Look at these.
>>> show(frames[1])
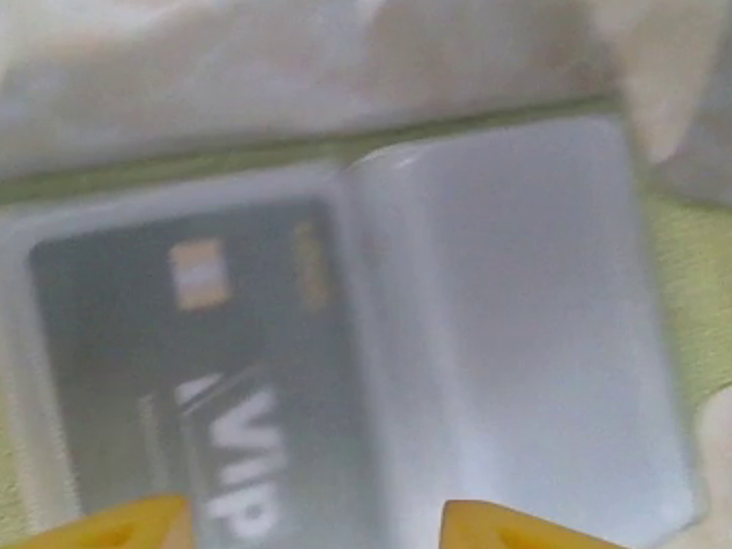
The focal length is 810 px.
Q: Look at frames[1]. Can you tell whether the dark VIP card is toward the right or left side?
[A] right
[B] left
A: [B]
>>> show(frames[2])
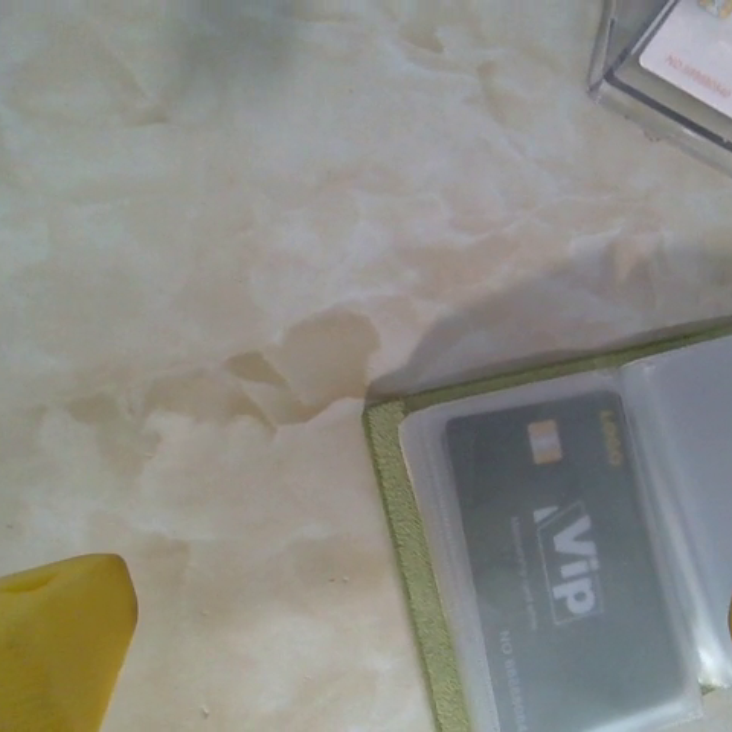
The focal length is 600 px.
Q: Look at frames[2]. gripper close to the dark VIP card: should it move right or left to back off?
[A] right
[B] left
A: [B]
